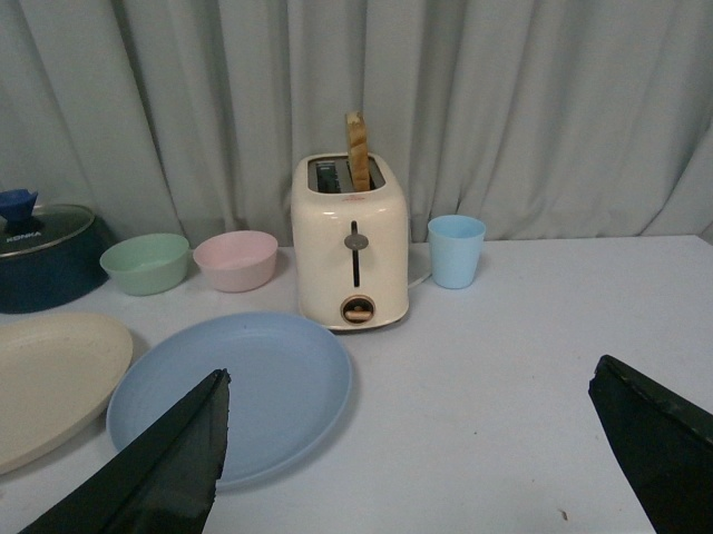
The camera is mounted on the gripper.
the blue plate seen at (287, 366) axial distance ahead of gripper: 0.290 m.
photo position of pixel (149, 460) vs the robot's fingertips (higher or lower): Lower.
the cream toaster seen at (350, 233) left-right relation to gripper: Left.
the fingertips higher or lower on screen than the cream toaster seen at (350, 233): Lower.
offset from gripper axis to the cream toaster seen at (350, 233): 0.016 m left and 0.127 m down.
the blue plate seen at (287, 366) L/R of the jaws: Left.
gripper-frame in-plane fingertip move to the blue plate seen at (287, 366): 0.084 m left and 0.260 m down.
